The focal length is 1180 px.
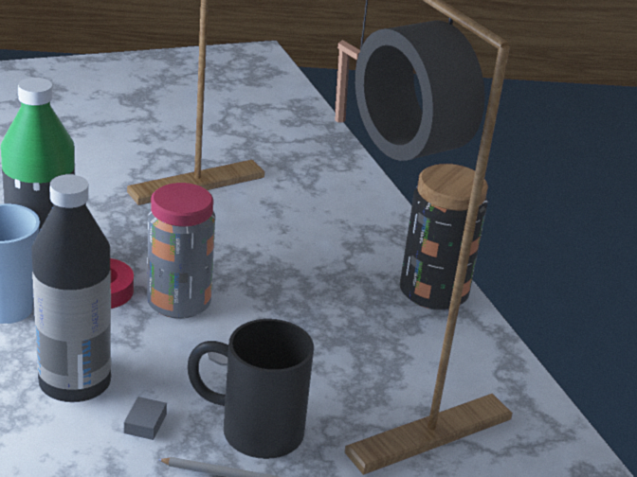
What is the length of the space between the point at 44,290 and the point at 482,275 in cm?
186.0

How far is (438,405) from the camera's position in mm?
1015

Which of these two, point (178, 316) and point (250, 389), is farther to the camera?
point (178, 316)

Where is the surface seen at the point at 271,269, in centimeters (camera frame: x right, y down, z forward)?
(-4.9, 3.2, 123.4)

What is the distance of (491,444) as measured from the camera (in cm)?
104.0

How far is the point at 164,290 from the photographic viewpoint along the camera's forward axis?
112.7cm

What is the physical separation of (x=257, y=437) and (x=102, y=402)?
0.150 metres

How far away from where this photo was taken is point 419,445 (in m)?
1.014

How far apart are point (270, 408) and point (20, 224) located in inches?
12.67

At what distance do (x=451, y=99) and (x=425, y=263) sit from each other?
1.112 feet

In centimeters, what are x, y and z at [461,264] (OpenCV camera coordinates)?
(11.3, 2.1, 93.5)

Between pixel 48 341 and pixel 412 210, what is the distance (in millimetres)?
377

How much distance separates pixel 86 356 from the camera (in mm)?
1013

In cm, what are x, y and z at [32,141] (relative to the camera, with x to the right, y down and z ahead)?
(-26.1, -8.9, 108.4)

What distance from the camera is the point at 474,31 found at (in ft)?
2.807

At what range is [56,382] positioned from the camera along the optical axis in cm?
102.6

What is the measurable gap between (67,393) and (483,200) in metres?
0.432

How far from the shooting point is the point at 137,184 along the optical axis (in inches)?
52.32

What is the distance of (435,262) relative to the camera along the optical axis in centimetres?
116.2
